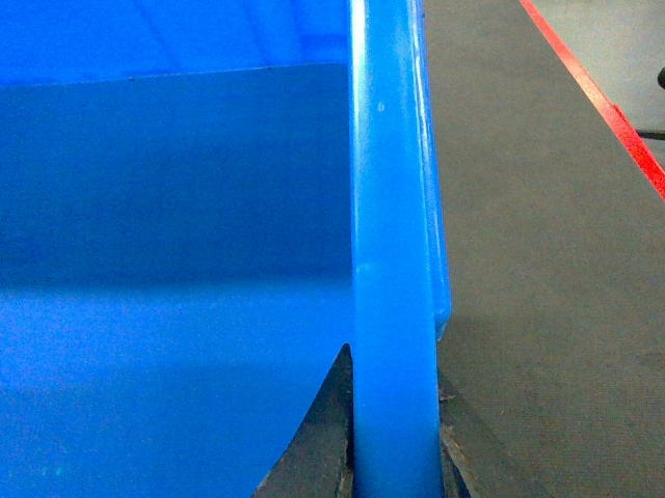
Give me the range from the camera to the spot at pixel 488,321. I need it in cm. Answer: 40.1 centimeters from the camera.
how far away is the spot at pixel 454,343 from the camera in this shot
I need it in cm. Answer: 42.5 centimeters from the camera.
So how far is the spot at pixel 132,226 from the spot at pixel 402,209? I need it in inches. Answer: It comes to 9.8 inches.
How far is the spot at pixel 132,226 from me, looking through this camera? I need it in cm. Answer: 27.9 centimeters, roughly.
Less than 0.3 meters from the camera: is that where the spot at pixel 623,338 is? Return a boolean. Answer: false
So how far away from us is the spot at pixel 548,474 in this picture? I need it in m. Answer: Around 0.319 meters.
